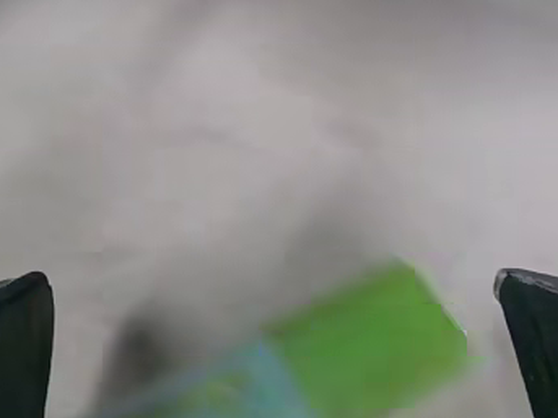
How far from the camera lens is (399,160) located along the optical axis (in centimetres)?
16.2

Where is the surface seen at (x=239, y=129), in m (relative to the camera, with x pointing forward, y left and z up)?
(0.163, 0.010, 0.020)

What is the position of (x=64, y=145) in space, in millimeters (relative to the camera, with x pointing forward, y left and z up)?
(152, 53, 15)

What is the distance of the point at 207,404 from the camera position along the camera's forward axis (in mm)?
119

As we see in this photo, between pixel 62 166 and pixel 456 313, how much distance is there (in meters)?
0.094

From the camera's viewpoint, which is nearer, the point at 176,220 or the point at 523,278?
the point at 523,278

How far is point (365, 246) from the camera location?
0.145 metres

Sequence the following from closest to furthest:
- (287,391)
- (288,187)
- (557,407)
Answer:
(557,407) < (287,391) < (288,187)

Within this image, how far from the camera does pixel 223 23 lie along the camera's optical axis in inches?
7.25

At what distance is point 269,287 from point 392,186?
42 millimetres

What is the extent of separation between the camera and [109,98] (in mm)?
163

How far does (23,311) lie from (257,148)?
0.087 meters

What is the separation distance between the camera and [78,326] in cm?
12.5

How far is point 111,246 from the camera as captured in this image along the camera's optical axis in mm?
138

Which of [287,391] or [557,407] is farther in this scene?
[287,391]

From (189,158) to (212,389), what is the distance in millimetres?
59

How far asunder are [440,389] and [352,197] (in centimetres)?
4.9

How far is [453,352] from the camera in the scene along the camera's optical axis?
0.130 m

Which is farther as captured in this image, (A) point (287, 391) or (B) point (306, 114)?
(B) point (306, 114)

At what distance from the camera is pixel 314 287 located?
137 millimetres

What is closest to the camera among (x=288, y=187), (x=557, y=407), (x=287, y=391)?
(x=557, y=407)

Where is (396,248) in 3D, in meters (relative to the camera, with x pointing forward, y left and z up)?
(0.145, -0.025, -0.009)
